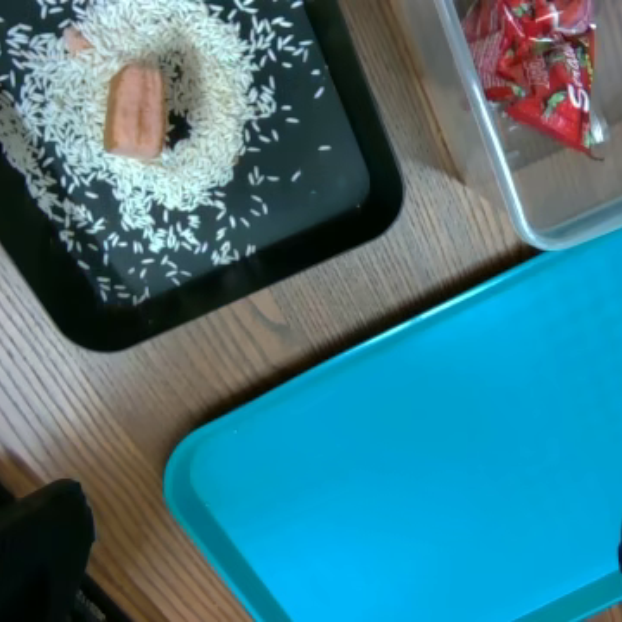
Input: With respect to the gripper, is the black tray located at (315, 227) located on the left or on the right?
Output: That's left.
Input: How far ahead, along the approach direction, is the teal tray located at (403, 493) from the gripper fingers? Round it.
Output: Estimated 22 centimeters.
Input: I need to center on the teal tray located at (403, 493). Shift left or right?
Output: It's right for the teal tray located at (403, 493).
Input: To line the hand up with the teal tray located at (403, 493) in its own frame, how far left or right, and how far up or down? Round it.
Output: The gripper should go 3 centimeters right and 21 centimeters down.
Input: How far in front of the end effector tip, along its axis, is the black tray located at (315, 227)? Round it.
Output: Roughly 23 centimeters ahead of the tips.
